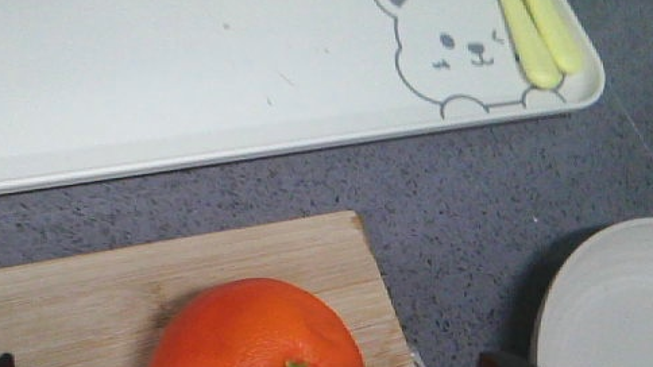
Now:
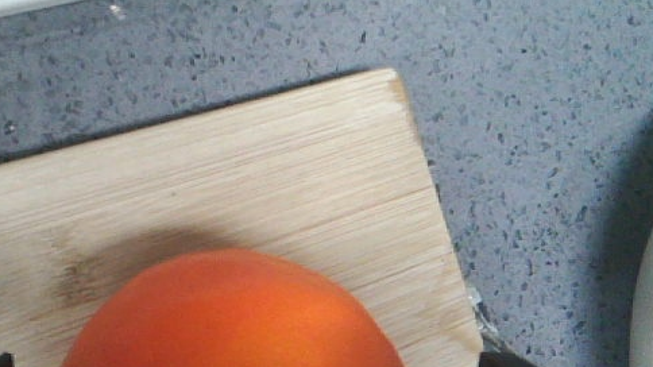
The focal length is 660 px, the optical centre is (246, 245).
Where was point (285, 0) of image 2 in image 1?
[289, 177]
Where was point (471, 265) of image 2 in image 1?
[414, 339]
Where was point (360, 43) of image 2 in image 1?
[335, 202]
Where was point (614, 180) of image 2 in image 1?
[512, 294]
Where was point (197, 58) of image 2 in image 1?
[236, 205]
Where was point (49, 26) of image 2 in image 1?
[153, 183]
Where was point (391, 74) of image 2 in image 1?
[353, 214]
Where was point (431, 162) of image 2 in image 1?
[384, 273]
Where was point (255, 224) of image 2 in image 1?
hidden
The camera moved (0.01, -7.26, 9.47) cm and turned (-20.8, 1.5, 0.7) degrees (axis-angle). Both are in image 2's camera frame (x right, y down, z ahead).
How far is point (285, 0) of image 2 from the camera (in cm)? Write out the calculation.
In image 1: (289, 177)
Lens distortion: small
Without the rotation = (289, 177) rotated by (20.8, -1.5, -0.7) degrees = (273, -87)
Disparity in y = -87 − 0 = -87 px
Pixels from centre = -87 − 245 = -332 px
Depth = (focal length × move down − pixels from centre × move ahead) ÷ disparity = (660 × (-7.26) − (-332) × 9.47) ÷ (-87) = (-4791.6 − (-3144.04)) ÷ (-87) = -1647.56 ÷ (-87) = 18.9 cm
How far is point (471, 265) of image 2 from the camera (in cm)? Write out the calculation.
In image 1: (414, 339)
Lens distortion: small
Without the rotation = (414, 339) rotated by (20.8, -1.5, -0.7) degrees = (398, 94)
Disparity in y = 94 − 265 = -171 px
Pixels from centre = 94 − 245 = -151 px
Depth = (focal length × move down − pixels from centre × move ahead) ÷ disparity = (660 × (-7.26) − (-151) × 9.47) ÷ (-171) = (-4791.6 − (-1429.97)) ÷ (-171) = -3361.63 ÷ (-171) = 19.7 cm
